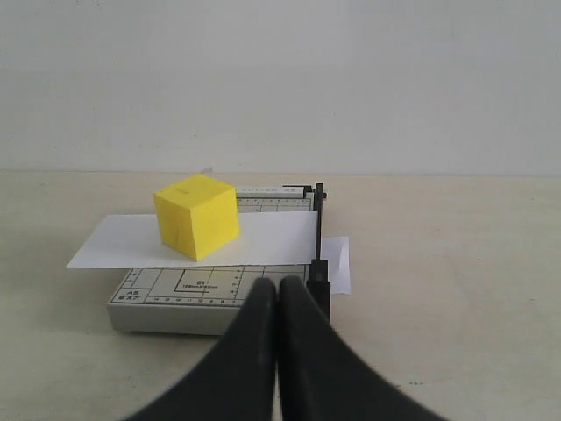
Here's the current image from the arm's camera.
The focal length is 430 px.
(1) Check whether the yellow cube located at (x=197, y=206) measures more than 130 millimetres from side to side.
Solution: No
